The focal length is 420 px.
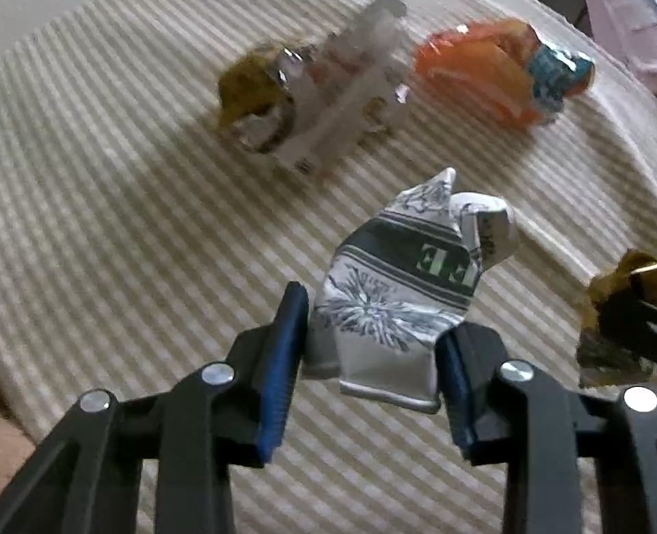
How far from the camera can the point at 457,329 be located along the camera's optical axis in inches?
3.76

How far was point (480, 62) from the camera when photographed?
0.237m

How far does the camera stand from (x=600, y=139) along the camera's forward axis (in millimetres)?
265

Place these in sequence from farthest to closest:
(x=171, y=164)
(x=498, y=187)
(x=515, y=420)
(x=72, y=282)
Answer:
(x=498, y=187) > (x=171, y=164) > (x=72, y=282) > (x=515, y=420)

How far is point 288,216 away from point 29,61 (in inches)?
9.39

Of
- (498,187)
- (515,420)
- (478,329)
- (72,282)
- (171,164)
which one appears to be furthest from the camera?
(498,187)

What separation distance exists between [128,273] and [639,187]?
338 mm

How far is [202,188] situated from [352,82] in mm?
96

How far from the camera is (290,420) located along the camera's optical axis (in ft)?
0.586

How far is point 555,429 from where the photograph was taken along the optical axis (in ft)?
0.209

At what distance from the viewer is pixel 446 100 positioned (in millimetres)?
261

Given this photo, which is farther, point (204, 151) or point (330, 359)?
point (204, 151)

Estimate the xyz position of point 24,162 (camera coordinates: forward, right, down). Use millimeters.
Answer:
(202, -188, -52)

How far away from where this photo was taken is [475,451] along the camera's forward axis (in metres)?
0.070

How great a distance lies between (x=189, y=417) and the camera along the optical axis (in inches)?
2.90

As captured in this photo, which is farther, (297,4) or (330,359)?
(297,4)

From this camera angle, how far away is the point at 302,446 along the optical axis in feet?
0.574

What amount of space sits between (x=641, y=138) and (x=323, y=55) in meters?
0.300

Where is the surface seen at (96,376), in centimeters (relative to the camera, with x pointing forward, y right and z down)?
(17.1, -10.8, 5.5)

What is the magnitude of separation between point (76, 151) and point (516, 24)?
0.299 metres

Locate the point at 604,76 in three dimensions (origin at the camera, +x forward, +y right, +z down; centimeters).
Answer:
(30.9, 26.7, -17.3)

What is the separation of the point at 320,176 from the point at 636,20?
1.709 ft

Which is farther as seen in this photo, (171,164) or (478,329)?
(171,164)
